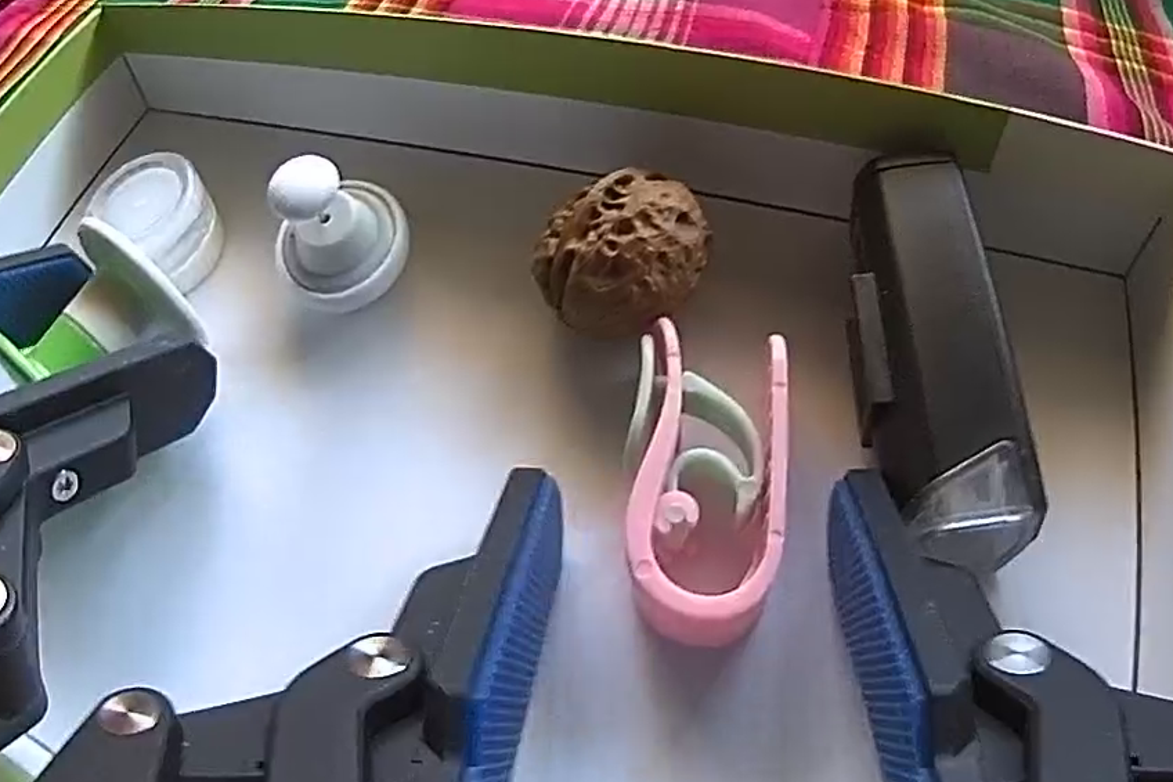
the pink-and-mint clip depth from viewpoint:
11.1 cm
the brown wrinkled walnut est. width:
2.8 cm
spatial distance the pink-and-mint clip @ (704, 559) to the brown wrinkled walnut @ (620, 253):
4.8 cm
sensor-to-brown wrinkled walnut distance:
13.0 cm
